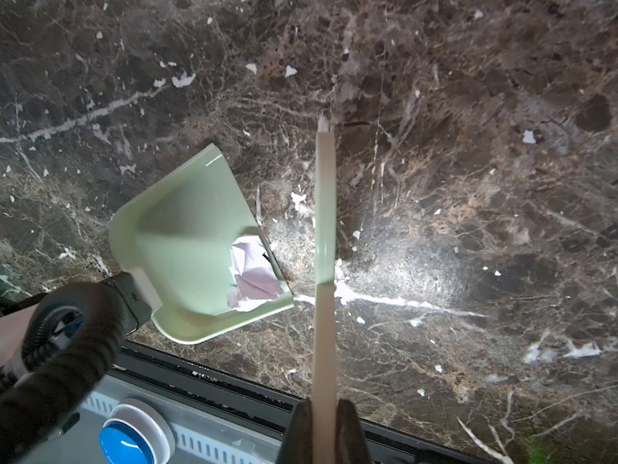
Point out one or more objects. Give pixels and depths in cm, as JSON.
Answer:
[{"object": "pale green plastic dustpan", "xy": [179, 242], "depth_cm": 28.0}]

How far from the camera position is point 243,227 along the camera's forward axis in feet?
0.830

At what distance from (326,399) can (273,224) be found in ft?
0.556

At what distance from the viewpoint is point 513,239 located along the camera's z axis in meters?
0.187

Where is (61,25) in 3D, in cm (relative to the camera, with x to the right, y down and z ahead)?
(-19.7, -15.4, 25.9)

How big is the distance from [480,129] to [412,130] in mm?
38

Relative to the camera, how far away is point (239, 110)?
227 millimetres

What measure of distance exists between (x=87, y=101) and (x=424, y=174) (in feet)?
0.920

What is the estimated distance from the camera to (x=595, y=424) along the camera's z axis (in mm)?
199

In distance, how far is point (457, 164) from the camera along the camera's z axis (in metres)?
0.187

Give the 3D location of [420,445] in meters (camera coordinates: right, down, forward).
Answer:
(0.095, 0.169, 0.252)

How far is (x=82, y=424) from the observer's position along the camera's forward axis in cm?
42.9

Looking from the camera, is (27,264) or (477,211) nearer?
(477,211)

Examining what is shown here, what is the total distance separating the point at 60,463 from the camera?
488 millimetres

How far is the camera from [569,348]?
192 millimetres

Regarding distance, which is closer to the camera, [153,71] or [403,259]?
[403,259]

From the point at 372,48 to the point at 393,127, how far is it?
44mm

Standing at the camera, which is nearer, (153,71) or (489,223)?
(489,223)
